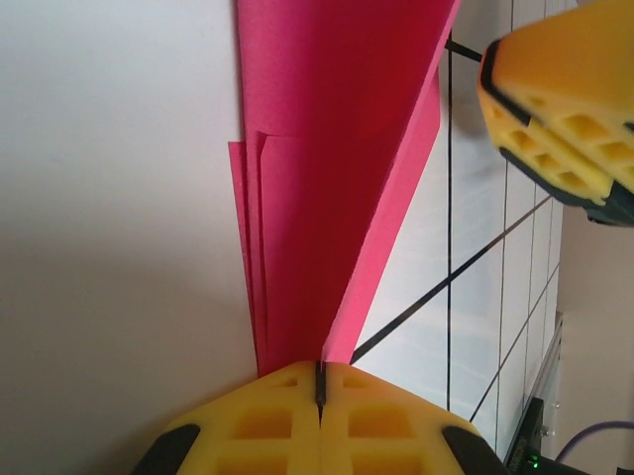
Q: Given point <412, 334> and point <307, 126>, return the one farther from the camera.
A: point <412, 334>
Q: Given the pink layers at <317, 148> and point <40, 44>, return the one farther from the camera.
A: pink layers at <317, 148>
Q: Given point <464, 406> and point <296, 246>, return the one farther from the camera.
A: point <464, 406>
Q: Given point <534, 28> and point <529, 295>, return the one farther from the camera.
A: point <529, 295>
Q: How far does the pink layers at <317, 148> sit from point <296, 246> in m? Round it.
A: 0.02
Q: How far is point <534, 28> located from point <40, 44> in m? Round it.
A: 0.12
